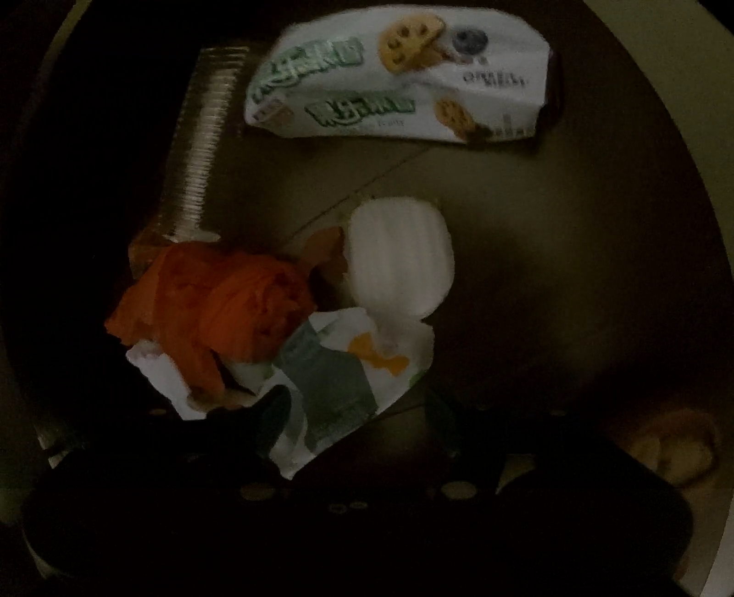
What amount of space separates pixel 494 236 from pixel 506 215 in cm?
1.4

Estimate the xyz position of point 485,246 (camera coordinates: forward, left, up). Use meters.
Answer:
(0.171, -0.068, 0.036)

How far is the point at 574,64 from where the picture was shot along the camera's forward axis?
126 mm

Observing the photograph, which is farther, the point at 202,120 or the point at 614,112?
the point at 202,120

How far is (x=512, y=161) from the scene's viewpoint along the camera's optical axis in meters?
0.155

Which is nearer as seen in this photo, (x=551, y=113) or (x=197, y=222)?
(x=551, y=113)

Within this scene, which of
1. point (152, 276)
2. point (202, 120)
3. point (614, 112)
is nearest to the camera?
point (614, 112)

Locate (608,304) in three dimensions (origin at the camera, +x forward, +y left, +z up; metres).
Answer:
(0.150, -0.136, 0.006)

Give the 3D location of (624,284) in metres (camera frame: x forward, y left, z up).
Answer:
(0.145, -0.146, 0.017)

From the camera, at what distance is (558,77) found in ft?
0.433

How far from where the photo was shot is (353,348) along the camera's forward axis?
0.450ft

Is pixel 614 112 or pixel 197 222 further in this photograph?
pixel 197 222

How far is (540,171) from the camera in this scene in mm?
151

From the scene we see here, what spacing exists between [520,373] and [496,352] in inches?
0.77

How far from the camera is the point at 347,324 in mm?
140

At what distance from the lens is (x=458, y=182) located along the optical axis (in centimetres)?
16.9

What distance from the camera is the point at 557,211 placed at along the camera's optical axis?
0.499 ft

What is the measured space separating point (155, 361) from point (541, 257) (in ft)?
0.765

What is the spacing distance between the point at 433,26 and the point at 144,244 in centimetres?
26.6

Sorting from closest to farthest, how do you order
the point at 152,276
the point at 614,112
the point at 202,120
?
1. the point at 614,112
2. the point at 152,276
3. the point at 202,120

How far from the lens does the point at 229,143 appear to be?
21.7 centimetres

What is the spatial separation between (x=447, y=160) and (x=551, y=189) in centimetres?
5.9

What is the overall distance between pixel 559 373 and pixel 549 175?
4.28 inches
